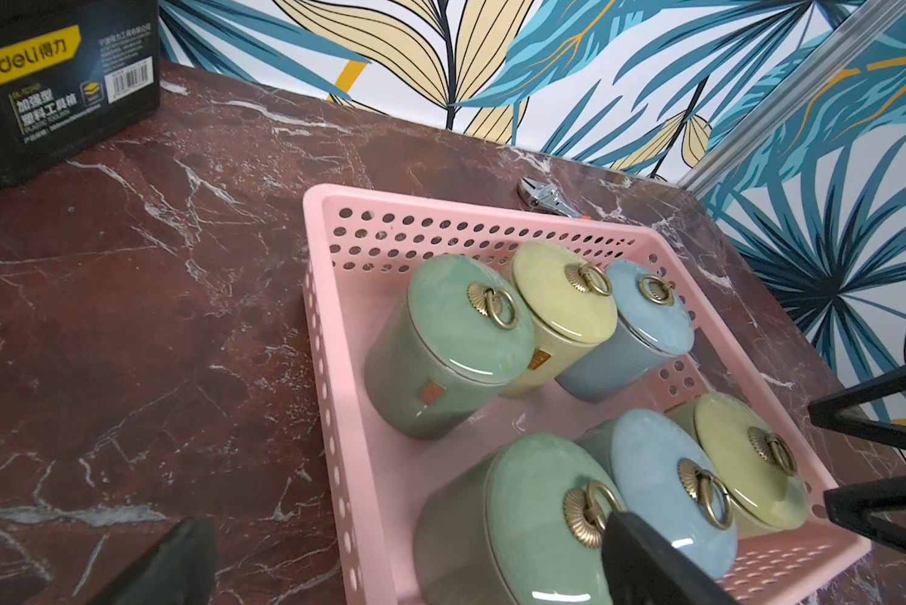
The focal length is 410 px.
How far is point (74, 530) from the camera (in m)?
0.183
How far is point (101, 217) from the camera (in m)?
0.269
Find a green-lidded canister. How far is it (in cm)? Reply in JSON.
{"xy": [566, 290], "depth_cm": 26.2}
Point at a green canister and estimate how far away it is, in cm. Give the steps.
Location: (452, 349)
Endpoints: (389, 316), (505, 386)
Size in pixels = √((505 - 389)² + (386 - 316)²) = 135 px
Physical size ≈ 7.2 cm
Distance from the camera = focal length × physical size / size in pixels = 410 × 7.2 / 135 = 21.9 cm
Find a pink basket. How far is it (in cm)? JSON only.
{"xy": [374, 234], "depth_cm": 28.0}
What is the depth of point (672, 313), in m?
0.297
